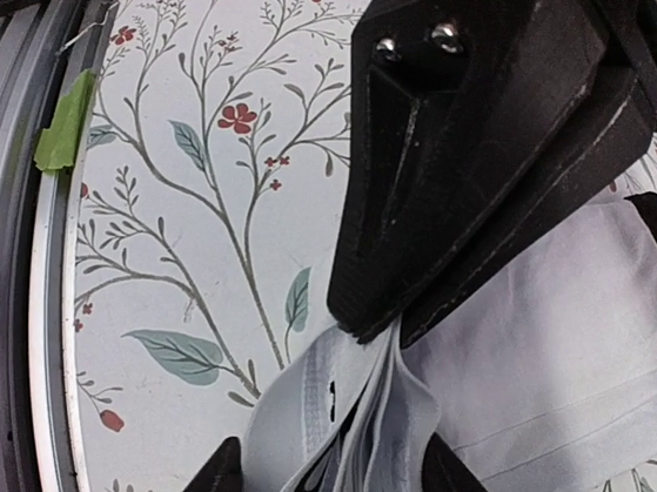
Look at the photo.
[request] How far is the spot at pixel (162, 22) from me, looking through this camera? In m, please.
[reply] approximately 0.176 m
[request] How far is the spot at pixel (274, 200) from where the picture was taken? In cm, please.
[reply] approximately 14.1 cm
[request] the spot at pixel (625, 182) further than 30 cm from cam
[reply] no
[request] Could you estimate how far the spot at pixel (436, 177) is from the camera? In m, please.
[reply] approximately 0.068 m
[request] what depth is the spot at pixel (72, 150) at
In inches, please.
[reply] approximately 6.2 in
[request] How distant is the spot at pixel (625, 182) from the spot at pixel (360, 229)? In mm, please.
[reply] approximately 167 mm
